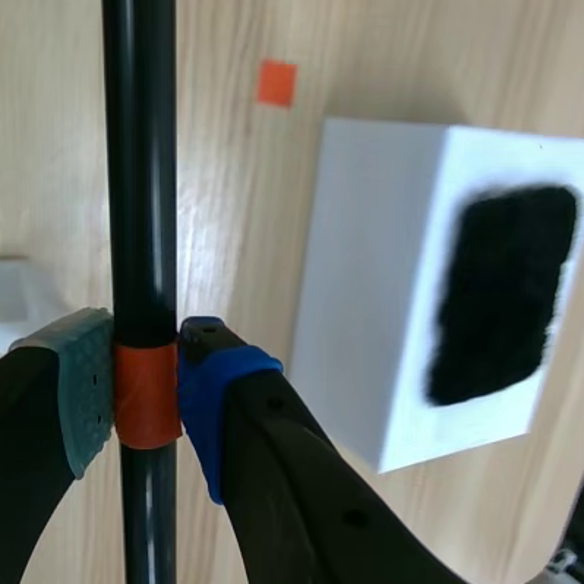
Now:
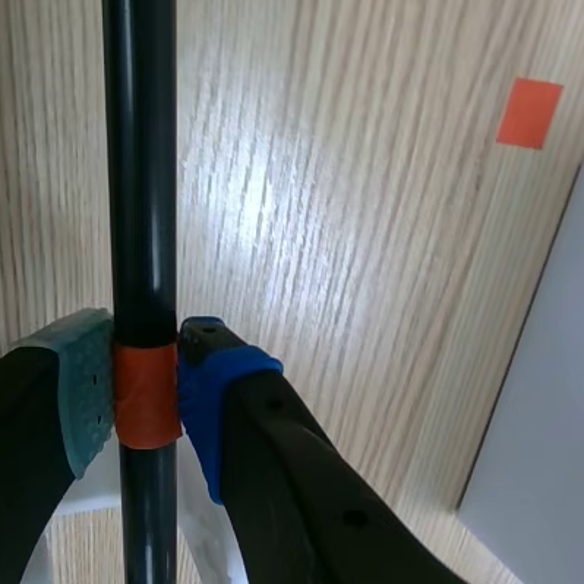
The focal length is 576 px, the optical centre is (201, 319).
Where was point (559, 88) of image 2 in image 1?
[294, 66]
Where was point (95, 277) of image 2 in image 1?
out of view
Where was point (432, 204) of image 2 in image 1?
[216, 141]
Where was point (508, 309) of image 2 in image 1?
[292, 225]
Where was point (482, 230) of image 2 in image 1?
[258, 163]
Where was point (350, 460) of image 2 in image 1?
hidden
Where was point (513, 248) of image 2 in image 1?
[285, 177]
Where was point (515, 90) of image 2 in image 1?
[263, 65]
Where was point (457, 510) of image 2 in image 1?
hidden
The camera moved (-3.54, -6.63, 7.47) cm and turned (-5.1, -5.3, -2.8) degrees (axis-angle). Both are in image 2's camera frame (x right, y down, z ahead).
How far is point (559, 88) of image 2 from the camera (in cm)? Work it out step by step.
Same point in image 1: (294, 66)
Lens distortion: too large to triangulate
Depth ≈ 17.0 cm
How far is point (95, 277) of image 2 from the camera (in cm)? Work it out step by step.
Same point in image 1: out of view, so can't triangulate
Depth ≈ 14.7 cm
